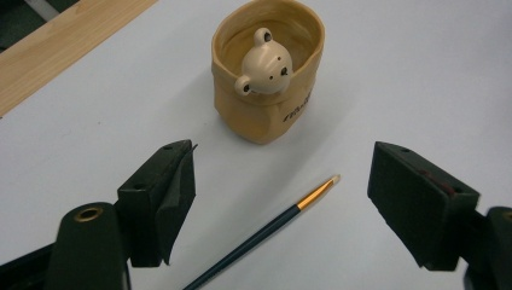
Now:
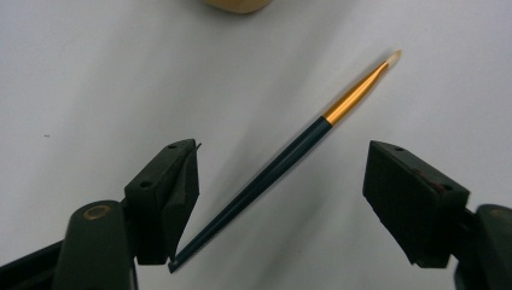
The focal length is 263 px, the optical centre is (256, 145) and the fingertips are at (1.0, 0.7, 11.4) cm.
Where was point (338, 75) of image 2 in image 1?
[306, 183]
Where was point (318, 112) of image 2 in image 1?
[292, 202]
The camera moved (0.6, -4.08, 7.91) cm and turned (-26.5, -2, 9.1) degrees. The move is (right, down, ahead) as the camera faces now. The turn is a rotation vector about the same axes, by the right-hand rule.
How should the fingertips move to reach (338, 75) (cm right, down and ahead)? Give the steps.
In image 1: (306, 183)
Lens distortion: small
With the camera's turn undone = (306, 183) rotated by (26.5, 2, -9.1) degrees = (314, 48)
Disparity in y = 48 - 75 = -27 px
Pixels from centre = 48 - 145 = -97 px
Depth = (focal length * move down - pixels from centre * move ahead) / disparity = (263 * (-4.08) - (-97) * 7.91) / (-27) = (-1073.04 - (-767.27)) / (-27) = -305.77 / (-27) = 11.3 cm
Right of the camera = (x - centre x) * depth / focal length = (338 - 256) * 11.3 / 263 = 3.5 cm
Down from the camera = (y - centre y) * depth / focal length = (75 - 145) * 11.3 / 263 = -3.0 cm
From the fingertips = (right, down, depth) - fingertips = (3.5, -3.0, 11.3) - (1.0, 0.7, 11.4) = (2.5, -3.7, -0.1) cm
If I closed now, would that point be between the fingertips? no
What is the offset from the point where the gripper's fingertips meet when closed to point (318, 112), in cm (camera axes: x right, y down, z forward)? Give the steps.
In image 1: (292, 202)
Lens distortion: small
With the camera's turn undone = (292, 202) rotated by (26.5, 2, -9.1) degrees = (301, 71)
Disparity in y = 71 - 112 = -41 px
Pixels from centre = 71 - 145 = -74 px
Depth = (focal length * move down - pixels from centre * move ahead) / disparity = (263 * (-4.08) - (-74) * 7.91) / (-41) = (-1073.04 - (-585.34)) / (-41) = -487.7 / (-41) = 11.9 cm
Right of the camera = (x - centre x) * depth / focal length = (318 - 256) * 11.9 / 263 = 2.8 cm
Down from the camera = (y - centre y) * depth / focal length = (112 - 145) * 11.9 / 263 = -1.5 cm
From the fingertips = (right, down, depth) - fingertips = (2.8, -1.5, 11.9) - (1.0, 0.7, 11.4) = (1.8, -2.2, 0.5) cm
If I closed now, would that point be between the fingertips? no
